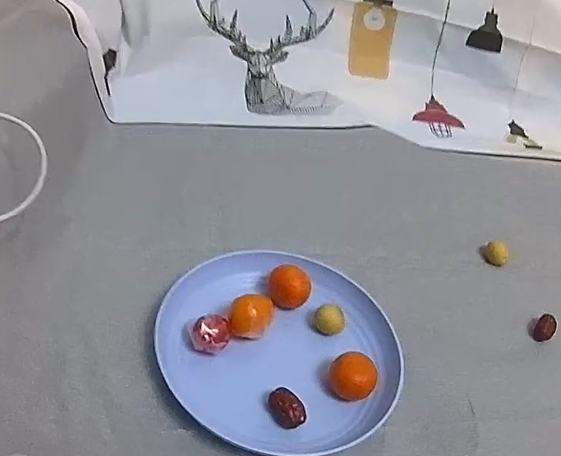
1. Pixel (484, 283) and pixel (546, 233): which of them is farther from the lens?
1: pixel (484, 283)
2: pixel (546, 233)
2: pixel (546, 233)
2. Find the depth of pixel (362, 246).
1: 57.5 cm
2: 32.4 cm
3: 18.3 cm
1: 57.5 cm
3. Depth-wise, which is further back, pixel (296, 112) or pixel (240, 420)?
1: pixel (240, 420)
2: pixel (296, 112)
2: pixel (296, 112)
